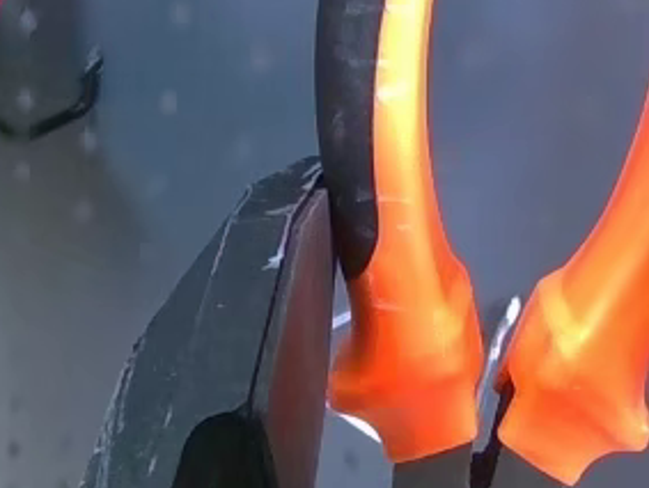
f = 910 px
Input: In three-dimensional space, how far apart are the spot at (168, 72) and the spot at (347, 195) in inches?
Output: 5.3 inches
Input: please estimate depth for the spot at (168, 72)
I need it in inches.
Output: 9.4 inches
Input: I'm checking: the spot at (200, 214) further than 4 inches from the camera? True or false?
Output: True
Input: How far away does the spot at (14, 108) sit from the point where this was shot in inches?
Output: 11.0 inches
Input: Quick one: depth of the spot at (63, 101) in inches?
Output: 10.5 inches
